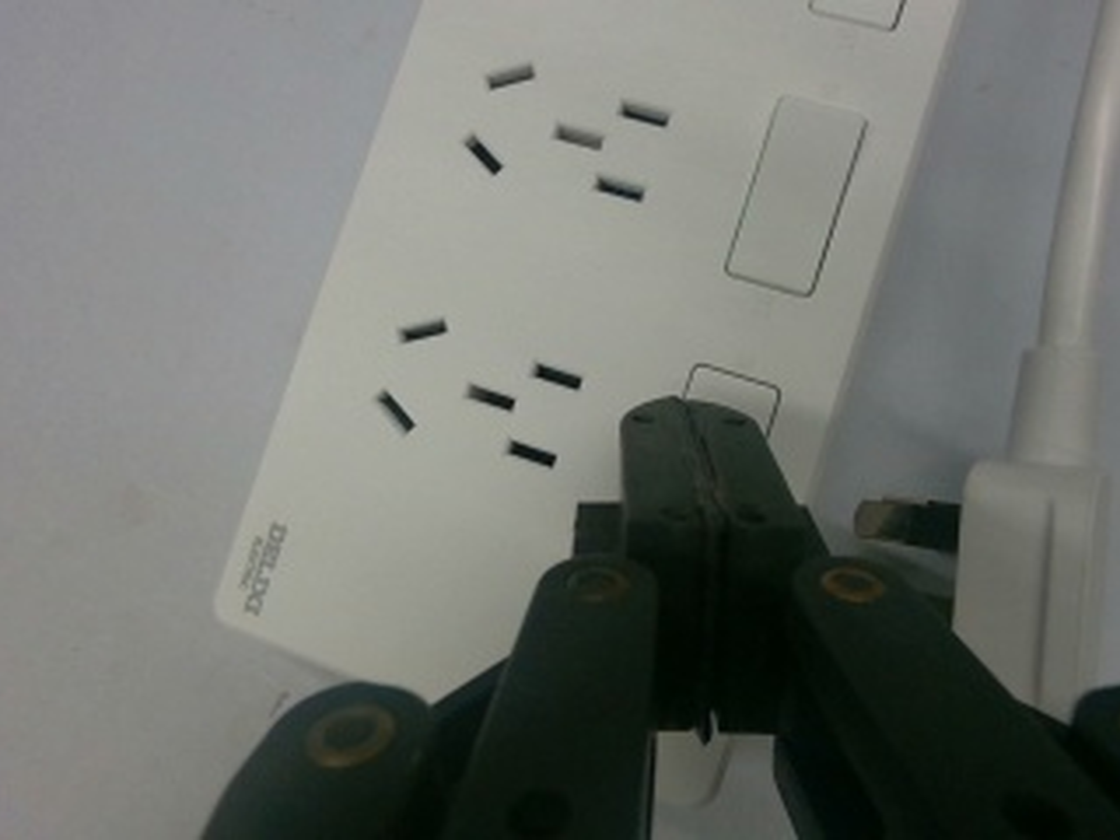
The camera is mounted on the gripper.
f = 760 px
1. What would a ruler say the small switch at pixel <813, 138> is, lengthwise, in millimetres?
29mm
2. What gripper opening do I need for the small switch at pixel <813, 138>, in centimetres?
1.4cm
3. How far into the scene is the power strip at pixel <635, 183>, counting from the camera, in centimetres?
12.0cm
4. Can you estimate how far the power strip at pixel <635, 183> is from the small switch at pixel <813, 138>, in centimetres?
2.8cm
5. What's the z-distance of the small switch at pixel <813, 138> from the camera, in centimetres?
11.6cm
